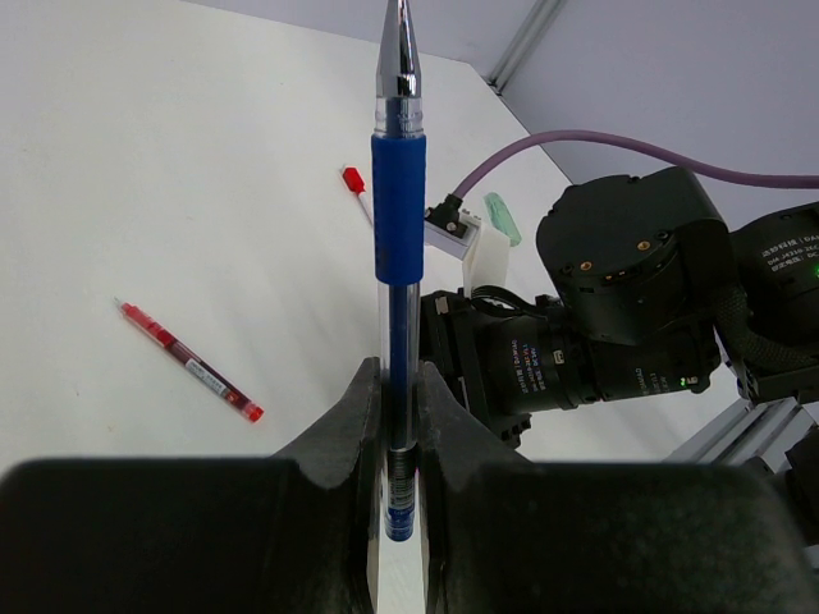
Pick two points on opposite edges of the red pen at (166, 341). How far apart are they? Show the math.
True span ≈ 12.3 cm
Edges: (116, 300), (258, 417)
Span in pixels = √((258 - 116)² + (417 - 300)²) = 184 px
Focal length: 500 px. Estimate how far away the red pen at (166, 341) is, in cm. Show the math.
Depth = focal length × true span / span in pixels = 500 × 12.3 / 184 = 33.4 cm
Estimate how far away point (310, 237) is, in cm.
44.6
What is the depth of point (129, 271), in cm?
34.4
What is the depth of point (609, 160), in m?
0.84
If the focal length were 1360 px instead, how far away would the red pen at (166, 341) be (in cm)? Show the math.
Depth = focal length × true span / span in pixels = 1360 × 12.3 / 184 = 90.9 cm
